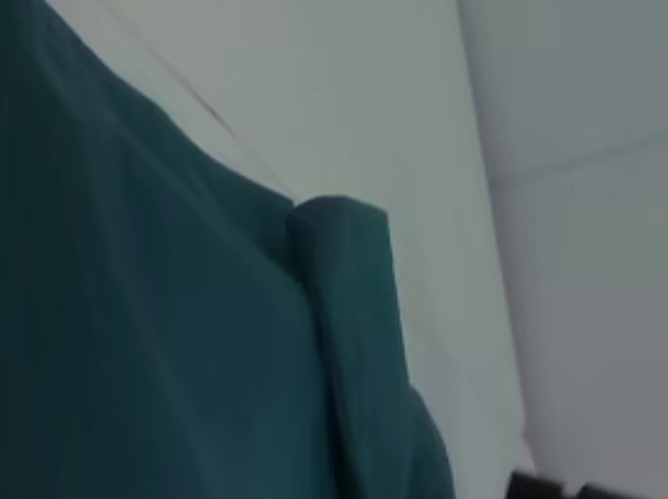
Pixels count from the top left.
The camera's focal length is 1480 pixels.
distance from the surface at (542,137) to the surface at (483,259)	127 mm.
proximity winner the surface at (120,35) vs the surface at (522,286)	The surface at (120,35).
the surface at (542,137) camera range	1053 mm.
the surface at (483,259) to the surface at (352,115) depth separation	202 mm.
